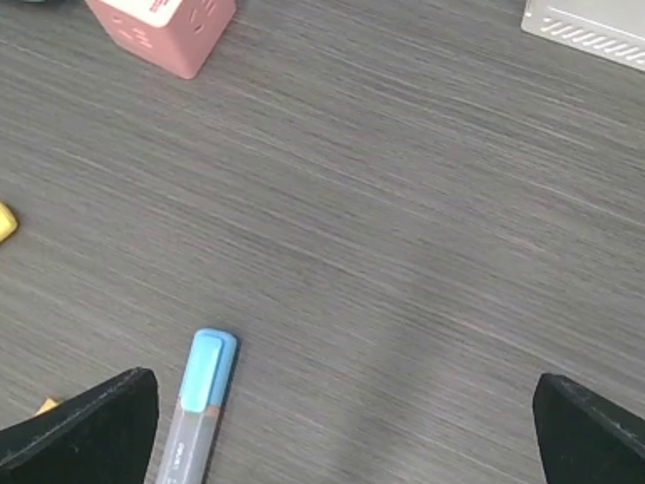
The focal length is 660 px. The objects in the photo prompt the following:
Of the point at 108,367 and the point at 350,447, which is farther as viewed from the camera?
the point at 108,367

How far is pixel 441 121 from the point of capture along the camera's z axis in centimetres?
38.8

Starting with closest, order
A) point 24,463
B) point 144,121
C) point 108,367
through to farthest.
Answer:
point 24,463
point 108,367
point 144,121

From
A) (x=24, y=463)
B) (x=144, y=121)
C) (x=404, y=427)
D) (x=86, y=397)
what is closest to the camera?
(x=24, y=463)

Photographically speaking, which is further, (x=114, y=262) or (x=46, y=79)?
(x=46, y=79)

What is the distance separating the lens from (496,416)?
13.25 inches

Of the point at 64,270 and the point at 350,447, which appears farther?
the point at 64,270

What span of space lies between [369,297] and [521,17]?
19.3cm

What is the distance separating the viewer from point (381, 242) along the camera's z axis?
1.220 feet

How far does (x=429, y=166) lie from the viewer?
38.1cm

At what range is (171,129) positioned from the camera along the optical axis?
1.343ft

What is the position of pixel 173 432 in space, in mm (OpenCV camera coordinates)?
(-79, 101, 343)

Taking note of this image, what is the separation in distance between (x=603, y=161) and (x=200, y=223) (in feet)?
0.767

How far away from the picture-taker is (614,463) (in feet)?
0.318

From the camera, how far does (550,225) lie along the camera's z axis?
0.362 m

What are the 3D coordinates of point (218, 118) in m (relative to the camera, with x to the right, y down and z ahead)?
(-0.062, -0.074, 0.408)

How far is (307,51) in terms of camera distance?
0.413 m

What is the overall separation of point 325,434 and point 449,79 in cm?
21.8

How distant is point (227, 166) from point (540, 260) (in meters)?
0.189

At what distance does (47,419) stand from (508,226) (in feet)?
0.984

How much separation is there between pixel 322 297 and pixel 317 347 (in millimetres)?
28

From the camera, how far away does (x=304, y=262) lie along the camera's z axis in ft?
1.229

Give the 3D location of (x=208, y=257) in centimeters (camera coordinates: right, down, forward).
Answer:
(-6.5, 0.9, 38.3)
